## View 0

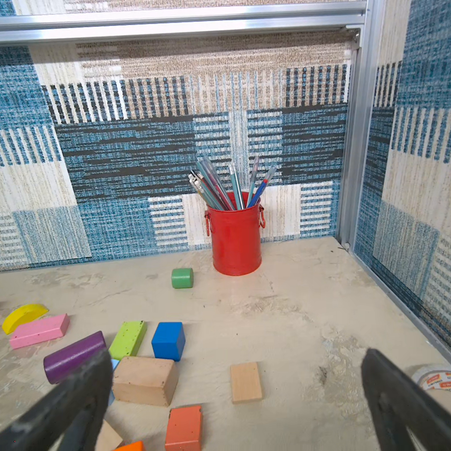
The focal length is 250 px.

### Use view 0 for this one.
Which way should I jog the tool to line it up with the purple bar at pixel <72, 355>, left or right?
Going by the photo, left.

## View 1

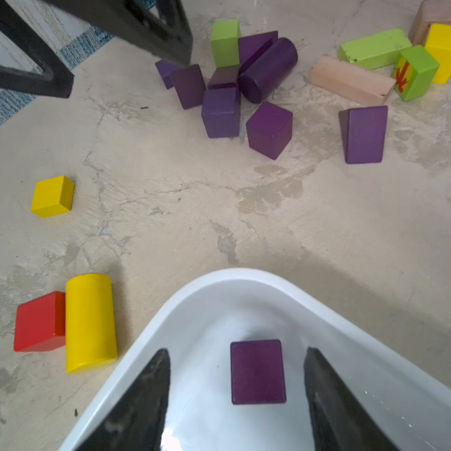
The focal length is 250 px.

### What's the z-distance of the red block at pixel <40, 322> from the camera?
Somewhere near 17 cm.

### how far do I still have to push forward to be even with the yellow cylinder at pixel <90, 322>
Approx. 6 cm.

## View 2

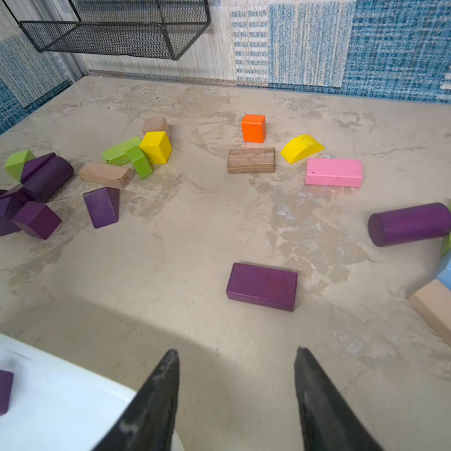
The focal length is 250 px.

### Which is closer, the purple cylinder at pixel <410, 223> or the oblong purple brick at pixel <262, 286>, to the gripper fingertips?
Nearer: the oblong purple brick

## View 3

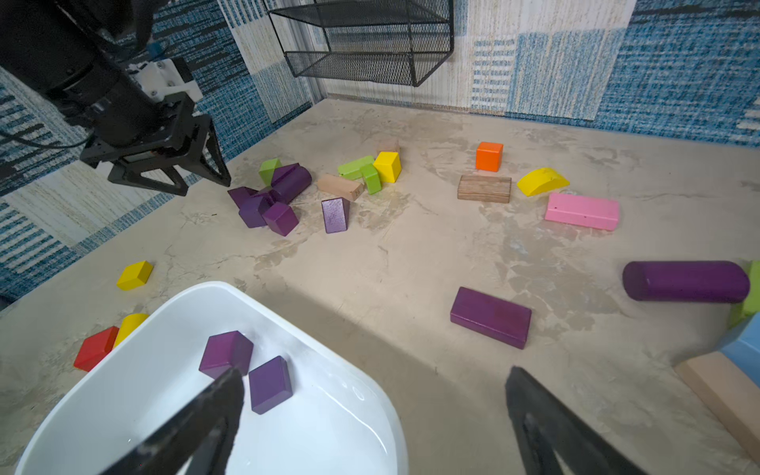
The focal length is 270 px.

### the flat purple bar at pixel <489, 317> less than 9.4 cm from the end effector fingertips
No.

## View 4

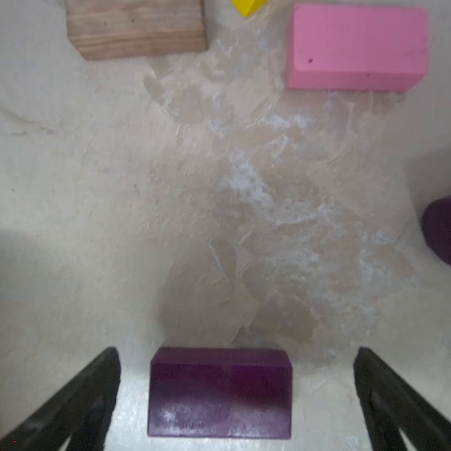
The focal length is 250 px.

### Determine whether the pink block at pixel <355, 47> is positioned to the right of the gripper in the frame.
Yes.

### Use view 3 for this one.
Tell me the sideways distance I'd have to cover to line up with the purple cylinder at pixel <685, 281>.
Approximately 23 cm to the right.

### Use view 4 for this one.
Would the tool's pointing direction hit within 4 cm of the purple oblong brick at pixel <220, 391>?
Yes.

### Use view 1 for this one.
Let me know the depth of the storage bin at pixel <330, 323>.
It's about 11 cm away.

